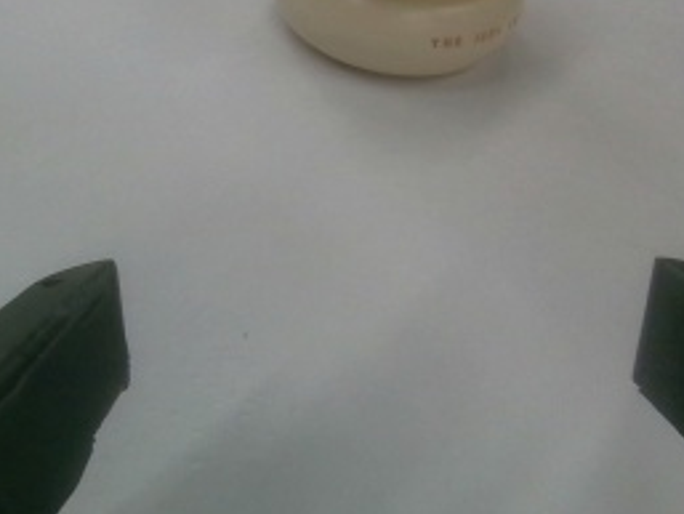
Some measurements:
Question: Compare pixel x=533, y=323 with pixel x=445, y=33: which one is closer to the camera?
Answer: pixel x=533, y=323

Question: Would you say pixel x=334, y=416 or pixel x=54, y=89 is farther from the camera?
Answer: pixel x=54, y=89

Question: Depth of pixel x=669, y=206 from the viewer? (Unit: inches)
Answer: roughly 7.9 inches

Question: Pixel x=485, y=62 — depth? (Unit: inches)
Answer: roughly 9.5 inches

Question: Estimate how far from the lens pixel x=507, y=142 is. (Unit: inches)
Answer: roughly 8.3 inches

Question: Length of the straight line joining pixel x=54, y=89 and pixel x=445, y=33? (Unit: inches)
Answer: roughly 5.5 inches

